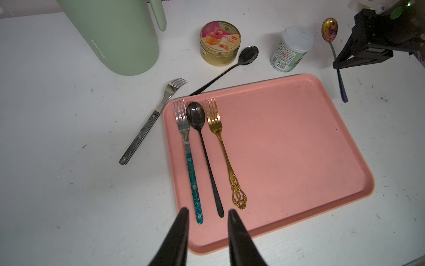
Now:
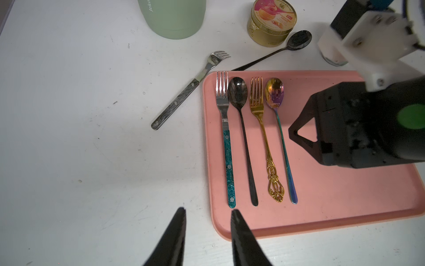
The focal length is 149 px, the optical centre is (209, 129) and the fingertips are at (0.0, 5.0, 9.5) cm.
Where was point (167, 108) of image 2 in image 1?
[132, 143]
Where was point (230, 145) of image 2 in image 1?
[193, 166]
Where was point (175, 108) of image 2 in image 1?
[140, 141]
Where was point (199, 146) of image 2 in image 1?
[166, 172]
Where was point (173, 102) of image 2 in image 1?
[137, 136]
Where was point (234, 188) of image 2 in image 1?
[200, 205]
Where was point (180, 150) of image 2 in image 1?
[149, 179]
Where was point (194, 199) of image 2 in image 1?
[166, 222]
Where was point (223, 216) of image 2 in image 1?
[193, 233]
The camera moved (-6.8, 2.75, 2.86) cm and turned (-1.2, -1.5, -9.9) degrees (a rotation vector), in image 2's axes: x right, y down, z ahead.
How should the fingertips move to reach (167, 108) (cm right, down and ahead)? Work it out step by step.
In image 1: (132, 143)
Lens distortion: small
Without the rotation = (132, 143) rotated by (1.2, 1.5, 9.9) degrees = (136, 127)
Shift in x = 136 - 167 = -31 px
Pixels from centre = 136 - 209 = -73 px
Depth = (focal length * move right - pixels from centre * move ahead) / shift = (149 * (-6.8) - (-73) * 2.86) / (-31) = (-1013.2 - (-208.78)) / (-31) = -804.42 / (-31) = 25.9 cm
Right of the camera ~ -7.4 cm
Down from the camera ~ -3.5 cm
From the fingertips = (right, down, depth) - fingertips = (-7.4, -3.5, 25.9) - (0.0, 5.0, 9.5) = (-7.4, -8.5, 16.4) cm
Between the fingers? no
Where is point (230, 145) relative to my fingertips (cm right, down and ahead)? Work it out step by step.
In image 1: (193, 166)
Lens distortion: small
Without the rotation = (193, 166) rotated by (1.2, 1.5, 9.9) degrees = (191, 160)
Shift in x = 191 - 230 = -39 px
Pixels from centre = 191 - 209 = -18 px
Depth = (focal length * move right - pixels from centre * move ahead) / shift = (149 * (-6.8) - (-18) * 2.86) / (-39) = (-1013.2 - (-51.48)) / (-39) = -961.72 / (-39) = 24.7 cm
Right of the camera ~ 3.4 cm
Down from the camera ~ 2.4 cm
From the fingertips = (right, down, depth) - fingertips = (3.4, 2.4, 24.7) - (0.0, 5.0, 9.5) = (3.4, -2.6, 15.2) cm
Between the fingers? no
